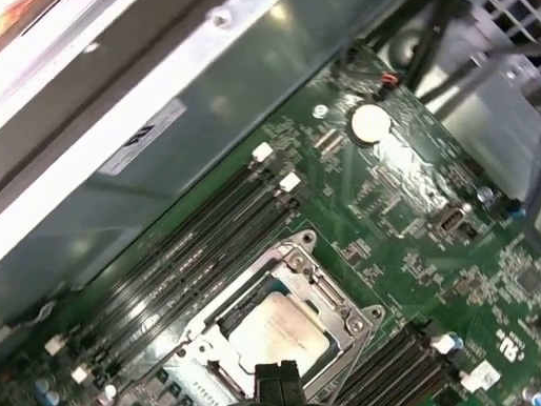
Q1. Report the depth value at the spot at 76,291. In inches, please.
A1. 9

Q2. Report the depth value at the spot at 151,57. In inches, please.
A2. 3

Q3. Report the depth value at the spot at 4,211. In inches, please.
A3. 3

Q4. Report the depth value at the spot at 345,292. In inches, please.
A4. 9

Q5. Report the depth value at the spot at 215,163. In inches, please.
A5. 9

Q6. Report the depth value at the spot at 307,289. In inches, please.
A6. 9

